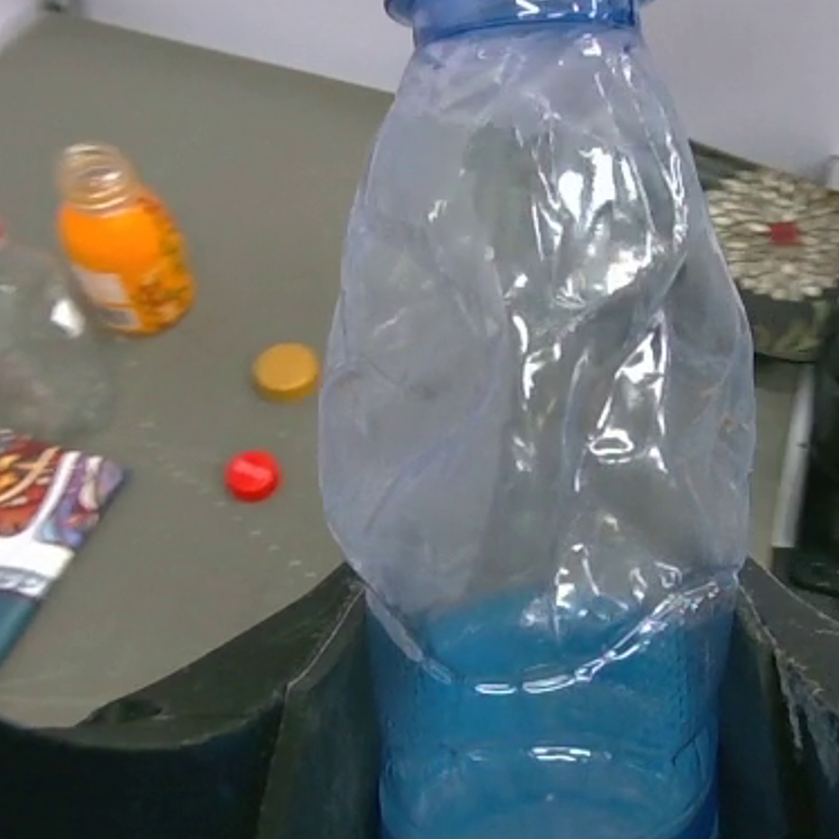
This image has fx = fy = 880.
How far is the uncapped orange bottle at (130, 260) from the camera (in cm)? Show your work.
Actual span: about 11.9 cm
Opposite edges: (74, 147), (164, 328)
Span in pixels = sqrt((164 - 74)^2 + (328 - 147)^2) = 202 px
Distance from the camera = focal length * actual span / span in pixels = 880 * 11.9 / 202 = 51.8 cm
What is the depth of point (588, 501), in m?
0.091
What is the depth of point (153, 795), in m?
0.053
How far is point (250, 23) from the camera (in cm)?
78.1
